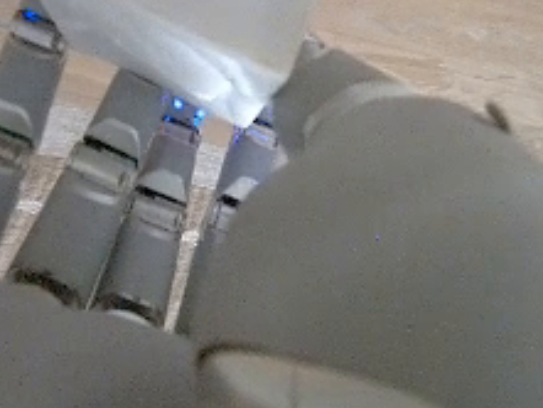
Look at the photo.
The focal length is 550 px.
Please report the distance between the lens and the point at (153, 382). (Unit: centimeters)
About 6.5 centimeters from the camera.

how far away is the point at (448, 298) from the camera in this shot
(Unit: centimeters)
The point at (448, 298) sits about 5.7 centimeters away.

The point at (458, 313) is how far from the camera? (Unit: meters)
0.056 meters, roughly.

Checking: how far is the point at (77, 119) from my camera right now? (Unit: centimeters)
57.1 centimeters, roughly.

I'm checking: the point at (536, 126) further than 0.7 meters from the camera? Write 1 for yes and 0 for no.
0

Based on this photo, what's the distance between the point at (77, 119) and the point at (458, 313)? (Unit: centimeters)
It comes to 57.3 centimeters.

